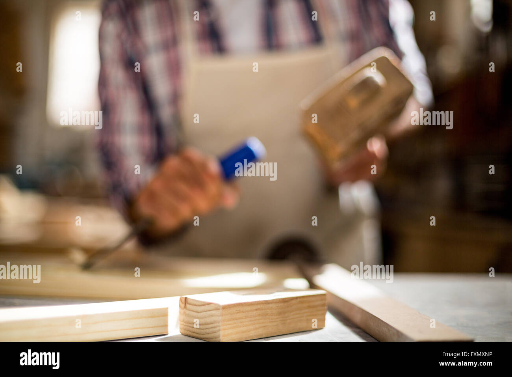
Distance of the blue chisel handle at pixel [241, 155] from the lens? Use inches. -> Close to 35.8 inches.
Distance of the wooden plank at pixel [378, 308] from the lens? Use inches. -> Close to 28.7 inches.
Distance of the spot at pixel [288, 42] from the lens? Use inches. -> Close to 48.2 inches.
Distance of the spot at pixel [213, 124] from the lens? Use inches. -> Close to 48.6 inches.
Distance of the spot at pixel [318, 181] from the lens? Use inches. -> Close to 48.9 inches.
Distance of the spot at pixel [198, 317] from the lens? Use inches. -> Close to 26.7 inches.
